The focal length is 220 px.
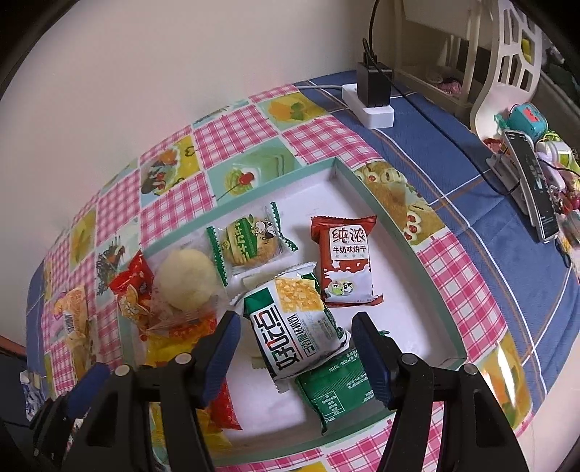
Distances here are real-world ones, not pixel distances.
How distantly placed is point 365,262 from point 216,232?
0.150 m

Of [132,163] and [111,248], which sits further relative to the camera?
[132,163]

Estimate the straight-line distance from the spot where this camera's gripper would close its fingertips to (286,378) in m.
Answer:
0.042

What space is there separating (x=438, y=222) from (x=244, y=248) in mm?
200

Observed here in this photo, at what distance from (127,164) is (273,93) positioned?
33.6 cm

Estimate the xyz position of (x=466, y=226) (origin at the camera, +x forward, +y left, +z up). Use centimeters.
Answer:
(19.2, -19.2, 3.3)

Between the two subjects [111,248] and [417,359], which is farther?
[111,248]

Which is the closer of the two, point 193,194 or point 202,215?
point 202,215

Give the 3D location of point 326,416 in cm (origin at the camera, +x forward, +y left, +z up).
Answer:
(12.6, -2.3, -11.4)

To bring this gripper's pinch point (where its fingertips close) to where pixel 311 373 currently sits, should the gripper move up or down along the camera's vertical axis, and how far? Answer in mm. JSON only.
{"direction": "down", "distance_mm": 47}

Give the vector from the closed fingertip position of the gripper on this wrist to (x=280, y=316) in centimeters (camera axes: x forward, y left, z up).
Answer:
(1.0, 0.9, -0.2)

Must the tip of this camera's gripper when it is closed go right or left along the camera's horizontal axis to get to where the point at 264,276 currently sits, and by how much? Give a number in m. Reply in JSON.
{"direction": "left", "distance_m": 0.029}

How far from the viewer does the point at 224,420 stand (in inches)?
5.65

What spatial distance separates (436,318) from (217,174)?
30.7cm

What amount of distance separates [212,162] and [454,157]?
0.354 m

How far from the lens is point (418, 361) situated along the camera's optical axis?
70 mm

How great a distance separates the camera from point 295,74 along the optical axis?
0.360 m

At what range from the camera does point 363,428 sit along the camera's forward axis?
0.378 ft

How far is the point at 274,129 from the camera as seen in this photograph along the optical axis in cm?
30.5

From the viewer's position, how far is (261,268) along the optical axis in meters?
0.209

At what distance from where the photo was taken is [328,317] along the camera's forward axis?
0.139 m

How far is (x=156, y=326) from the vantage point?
160 millimetres

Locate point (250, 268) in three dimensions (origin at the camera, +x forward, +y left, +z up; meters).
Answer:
(0.206, 0.041, -0.012)

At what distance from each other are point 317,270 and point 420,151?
223 mm

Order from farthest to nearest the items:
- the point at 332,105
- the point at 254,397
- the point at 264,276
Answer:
the point at 332,105 > the point at 264,276 > the point at 254,397

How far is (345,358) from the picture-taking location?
5.59 inches

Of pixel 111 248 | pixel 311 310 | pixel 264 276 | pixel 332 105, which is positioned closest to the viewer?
pixel 311 310
